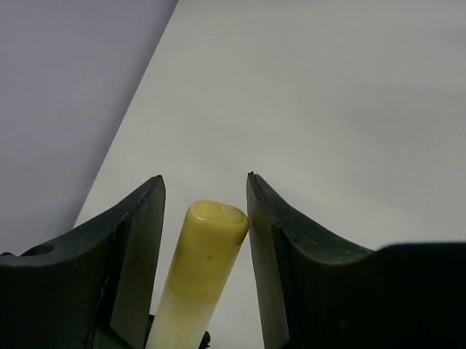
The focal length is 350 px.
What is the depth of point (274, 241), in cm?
8.0
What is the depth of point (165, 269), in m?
0.454
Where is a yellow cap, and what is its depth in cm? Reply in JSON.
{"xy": [214, 228], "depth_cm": 13.0}
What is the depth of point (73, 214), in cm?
68.7
